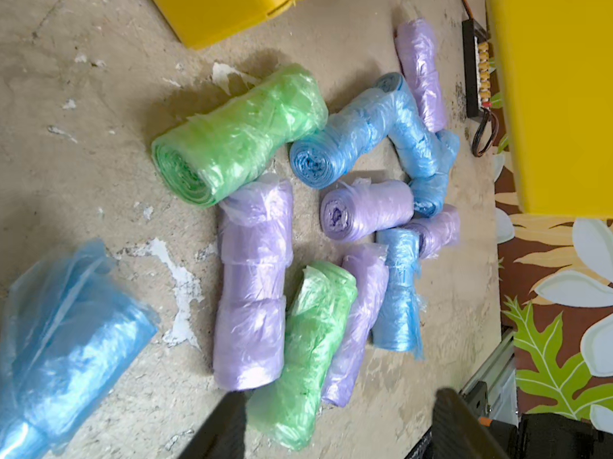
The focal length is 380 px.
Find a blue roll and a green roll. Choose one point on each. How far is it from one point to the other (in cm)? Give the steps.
Blue roll: at (396, 330), depth ≈ 32.4 cm
Green roll: at (214, 153), depth ≈ 17.6 cm
Difference in the image plane ≈ 16.3 cm
Depth difference = 32.4 - 17.6 = 14.8 cm
Total distance = √(difference in the image plane² + depth difference²) = √(16.3² + 14.8²) = 22.0 cm
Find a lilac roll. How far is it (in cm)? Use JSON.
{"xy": [362, 262], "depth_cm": 28.7}
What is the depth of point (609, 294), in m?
0.65
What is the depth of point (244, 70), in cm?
23.9
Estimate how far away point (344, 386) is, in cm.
25.6
